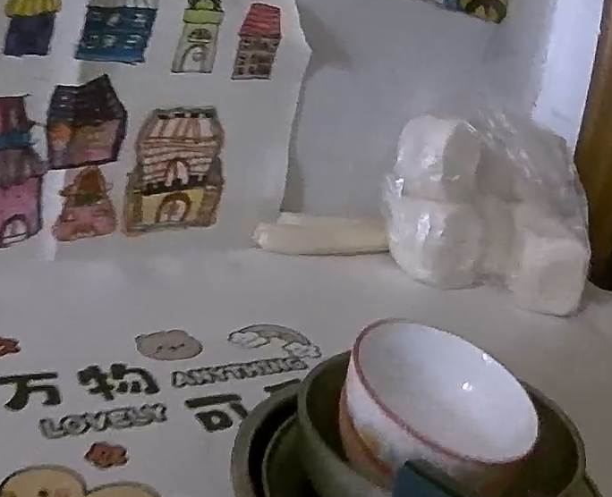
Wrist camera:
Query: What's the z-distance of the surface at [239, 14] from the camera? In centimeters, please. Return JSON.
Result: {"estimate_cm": 48.8}
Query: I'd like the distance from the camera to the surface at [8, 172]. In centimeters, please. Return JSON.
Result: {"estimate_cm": 42.9}
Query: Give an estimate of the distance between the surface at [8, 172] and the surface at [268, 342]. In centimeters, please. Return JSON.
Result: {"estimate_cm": 21.3}
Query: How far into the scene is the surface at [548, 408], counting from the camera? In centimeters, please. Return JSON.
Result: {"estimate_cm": 28.7}
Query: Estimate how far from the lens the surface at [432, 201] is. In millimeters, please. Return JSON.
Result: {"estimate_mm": 554}
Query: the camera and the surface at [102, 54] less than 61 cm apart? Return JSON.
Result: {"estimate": true}
